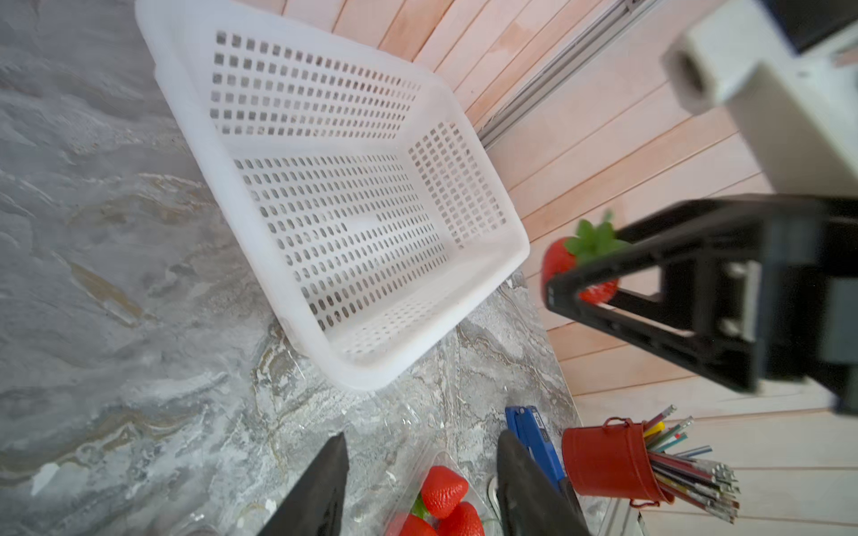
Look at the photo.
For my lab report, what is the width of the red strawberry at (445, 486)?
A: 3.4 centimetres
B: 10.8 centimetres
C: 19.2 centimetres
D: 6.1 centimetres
A: 3.4 centimetres
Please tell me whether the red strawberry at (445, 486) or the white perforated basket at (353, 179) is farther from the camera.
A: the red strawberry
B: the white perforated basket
B: the white perforated basket
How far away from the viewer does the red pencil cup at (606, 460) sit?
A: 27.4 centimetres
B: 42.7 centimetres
B: 42.7 centimetres
